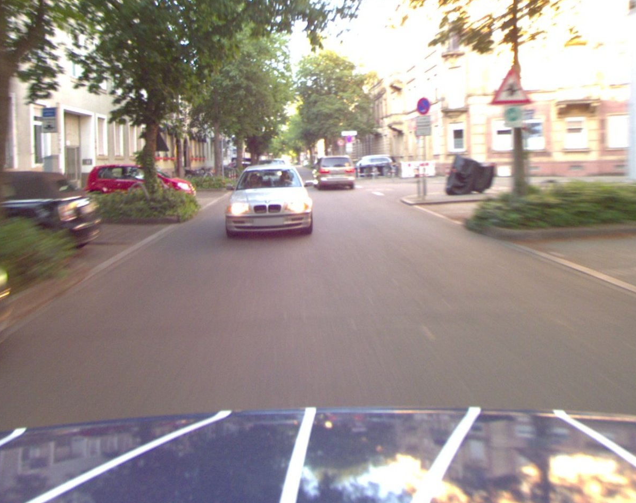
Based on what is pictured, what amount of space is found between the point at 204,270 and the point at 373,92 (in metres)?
51.4

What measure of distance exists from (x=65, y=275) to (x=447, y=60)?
28.6m

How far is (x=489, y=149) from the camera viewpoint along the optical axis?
2944 centimetres

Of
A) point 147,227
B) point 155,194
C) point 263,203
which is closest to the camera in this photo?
point 263,203

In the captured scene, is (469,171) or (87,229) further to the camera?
(469,171)

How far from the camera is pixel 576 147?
2797cm

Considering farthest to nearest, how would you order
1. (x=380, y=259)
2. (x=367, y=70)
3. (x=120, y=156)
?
(x=367, y=70) > (x=120, y=156) > (x=380, y=259)

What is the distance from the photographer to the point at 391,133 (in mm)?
46603

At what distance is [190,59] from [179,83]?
32.2 inches

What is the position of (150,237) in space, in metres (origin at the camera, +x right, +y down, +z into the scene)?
(-3.69, -0.33, 10.68)

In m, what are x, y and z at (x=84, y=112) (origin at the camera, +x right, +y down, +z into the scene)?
(-10.92, -6.45, 21.66)

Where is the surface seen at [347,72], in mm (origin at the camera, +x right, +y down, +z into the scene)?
(2682, -16818, 43656)

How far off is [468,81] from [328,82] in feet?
74.2

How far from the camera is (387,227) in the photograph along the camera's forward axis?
1135 cm

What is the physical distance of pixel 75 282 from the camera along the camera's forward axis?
6404 mm

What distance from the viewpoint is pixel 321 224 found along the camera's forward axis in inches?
464

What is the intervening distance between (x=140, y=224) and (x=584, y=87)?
25366 mm

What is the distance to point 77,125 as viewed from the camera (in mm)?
22489

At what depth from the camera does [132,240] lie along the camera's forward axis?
10.3 metres

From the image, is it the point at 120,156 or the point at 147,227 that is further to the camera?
the point at 120,156

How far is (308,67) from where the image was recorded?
147 ft

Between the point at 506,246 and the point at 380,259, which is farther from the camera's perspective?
the point at 506,246

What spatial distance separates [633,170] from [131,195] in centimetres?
1529
